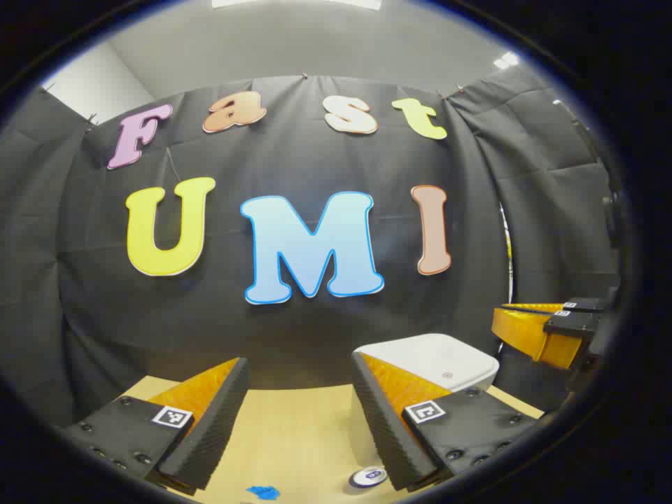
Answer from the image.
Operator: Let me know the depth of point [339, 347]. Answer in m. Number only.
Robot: 0.67
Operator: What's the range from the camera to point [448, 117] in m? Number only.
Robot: 0.92
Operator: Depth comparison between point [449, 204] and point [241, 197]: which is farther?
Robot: point [449, 204]
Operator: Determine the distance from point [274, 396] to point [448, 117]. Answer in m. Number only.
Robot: 1.68
